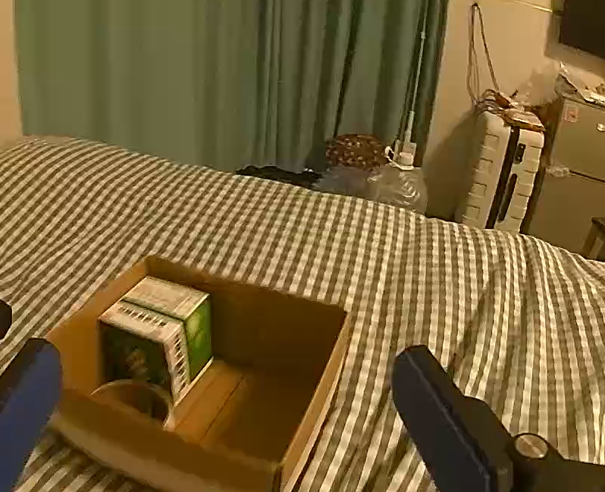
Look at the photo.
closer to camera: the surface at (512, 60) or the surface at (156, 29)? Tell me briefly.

It's the surface at (156, 29).

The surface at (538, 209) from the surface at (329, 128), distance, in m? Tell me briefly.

Approximately 1.13 m.

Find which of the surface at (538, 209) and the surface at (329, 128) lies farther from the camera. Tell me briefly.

That's the surface at (329, 128).

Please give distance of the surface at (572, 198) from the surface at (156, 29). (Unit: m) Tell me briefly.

About 1.70 m, straight-line.

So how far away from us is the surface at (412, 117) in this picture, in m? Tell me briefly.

The surface at (412, 117) sits about 2.21 m away.

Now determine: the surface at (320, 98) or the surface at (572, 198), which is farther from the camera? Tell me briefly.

The surface at (320, 98) is further.

